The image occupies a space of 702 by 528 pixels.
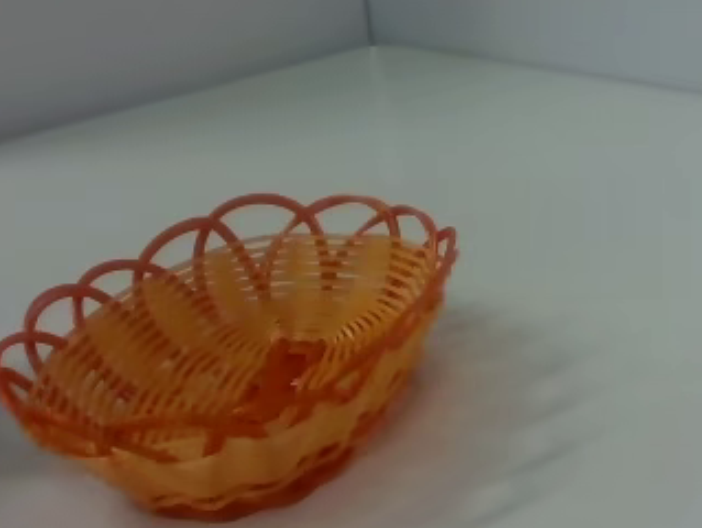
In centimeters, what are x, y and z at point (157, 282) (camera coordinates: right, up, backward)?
(-6.2, -0.6, -43.0)

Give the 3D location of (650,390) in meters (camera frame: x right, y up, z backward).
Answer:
(0.091, -0.038, -0.402)

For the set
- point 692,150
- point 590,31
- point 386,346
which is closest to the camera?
point 386,346

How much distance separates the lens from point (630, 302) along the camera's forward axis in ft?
1.534

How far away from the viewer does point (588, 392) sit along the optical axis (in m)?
0.407

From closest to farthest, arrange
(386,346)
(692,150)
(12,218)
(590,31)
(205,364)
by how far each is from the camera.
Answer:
(386,346) < (205,364) < (692,150) < (12,218) < (590,31)

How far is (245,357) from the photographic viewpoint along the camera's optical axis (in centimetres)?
42.6

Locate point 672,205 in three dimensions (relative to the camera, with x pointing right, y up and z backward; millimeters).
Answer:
(134, 24, -554)

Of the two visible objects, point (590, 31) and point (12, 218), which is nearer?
point (12, 218)

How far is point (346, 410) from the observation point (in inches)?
14.64

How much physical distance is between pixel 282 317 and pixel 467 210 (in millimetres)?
178

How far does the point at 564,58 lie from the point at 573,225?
0.892 ft

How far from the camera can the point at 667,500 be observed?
344 millimetres

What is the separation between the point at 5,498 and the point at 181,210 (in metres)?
0.274

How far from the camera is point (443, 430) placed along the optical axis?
15.70 inches

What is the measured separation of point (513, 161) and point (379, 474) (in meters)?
0.298

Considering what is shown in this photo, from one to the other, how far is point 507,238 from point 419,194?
8.4cm

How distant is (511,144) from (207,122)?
23.1 centimetres

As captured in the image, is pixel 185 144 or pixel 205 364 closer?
pixel 205 364

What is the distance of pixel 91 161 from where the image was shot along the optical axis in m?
0.780

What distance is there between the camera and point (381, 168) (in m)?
0.676

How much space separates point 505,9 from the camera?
0.833 metres

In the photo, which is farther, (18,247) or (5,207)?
(5,207)
